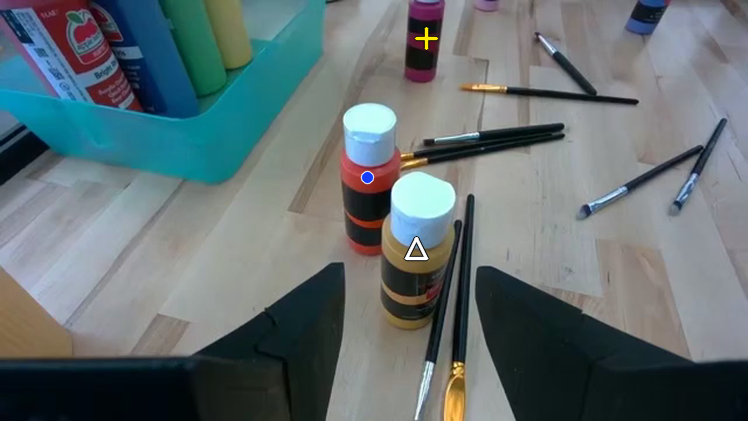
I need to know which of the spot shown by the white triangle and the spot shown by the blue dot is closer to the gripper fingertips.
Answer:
The spot shown by the white triangle.
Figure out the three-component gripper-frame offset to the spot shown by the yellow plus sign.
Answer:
Right by 1.4 inches, then up by 3.6 inches, then forward by 12.1 inches.
